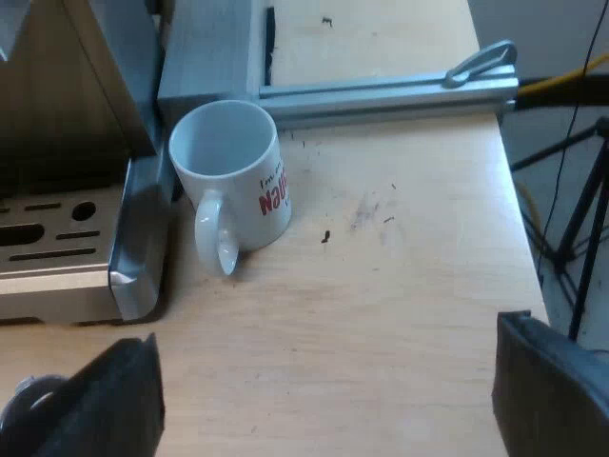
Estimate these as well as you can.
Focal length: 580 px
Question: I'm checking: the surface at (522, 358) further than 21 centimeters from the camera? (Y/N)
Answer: N

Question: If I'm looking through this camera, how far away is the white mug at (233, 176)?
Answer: 41.4 centimeters

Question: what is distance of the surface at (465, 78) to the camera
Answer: 54.7 centimeters

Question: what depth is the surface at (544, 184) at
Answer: 147.2 centimeters

